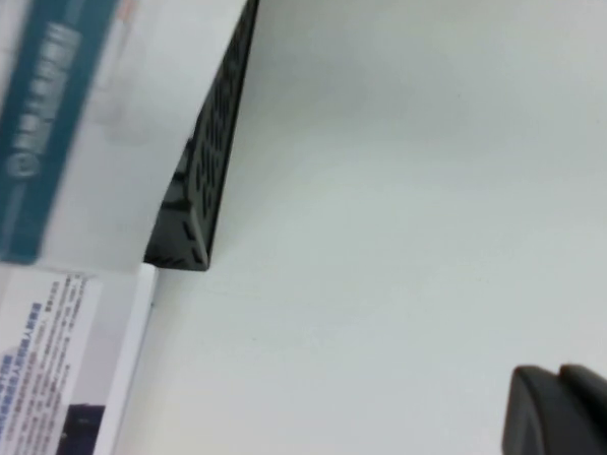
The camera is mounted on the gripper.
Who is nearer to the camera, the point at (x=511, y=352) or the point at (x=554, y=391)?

the point at (x=554, y=391)

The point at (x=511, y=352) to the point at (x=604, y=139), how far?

about 18 centimeters

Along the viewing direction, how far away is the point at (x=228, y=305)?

about 38 centimeters

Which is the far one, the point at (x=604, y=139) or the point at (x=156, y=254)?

the point at (x=604, y=139)

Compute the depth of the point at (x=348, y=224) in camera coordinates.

about 40 centimeters

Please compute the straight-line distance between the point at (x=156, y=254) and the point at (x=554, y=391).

about 29 centimeters

